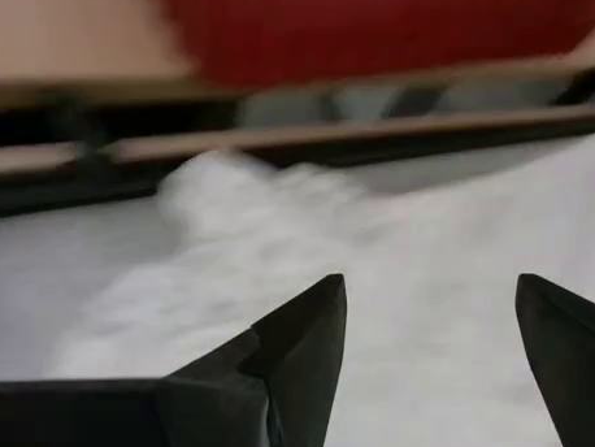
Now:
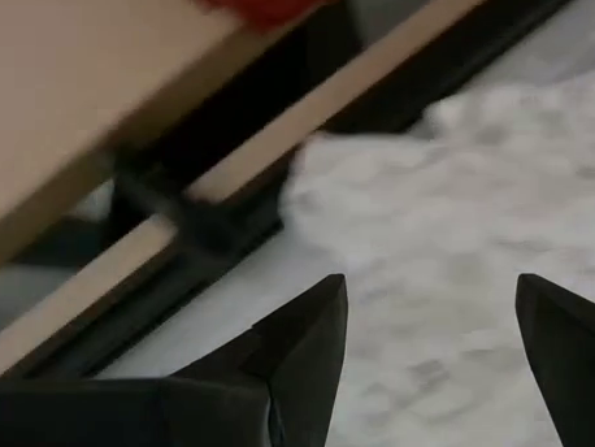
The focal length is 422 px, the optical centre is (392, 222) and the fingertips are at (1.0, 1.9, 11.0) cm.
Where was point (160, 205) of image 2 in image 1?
[81, 139]
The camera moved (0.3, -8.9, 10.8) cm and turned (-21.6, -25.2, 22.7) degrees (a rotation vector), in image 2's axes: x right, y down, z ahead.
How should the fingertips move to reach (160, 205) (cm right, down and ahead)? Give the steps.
In image 1: (81, 139)
Lens distortion: small
Corrected for the turn = (81, 139) rotated by (21.6, 25.2, -22.7) degrees = (256, 78)
Parallax in y = 78 - 205 = -127 px
Pixels from centre = 78 - 222 = -144 px
Depth = (focal length × move down - pixels from centre × move ahead) / parallax = (422 × (-8.9) - (-144) × 10.8) / (-127) = (-3755.8 - (-1555.2)) / (-127) = -2200.6 / (-127) = 17.3 cm
Right of the camera = (x - centre x) × depth / focal length = (160 - 392) × 17.3 / 422 = -9.5 cm
Down from the camera = (y - centre y) × depth / focal length = (205 - 222) × 17.3 / 422 = -0.7 cm
From the fingertips = (right, down, depth) - fingertips = (-9.5, -0.7, 17.3) - (1.0, 1.9, 11.0) = (-10.5, -2.6, 6.3) cm
Between the fingers? no
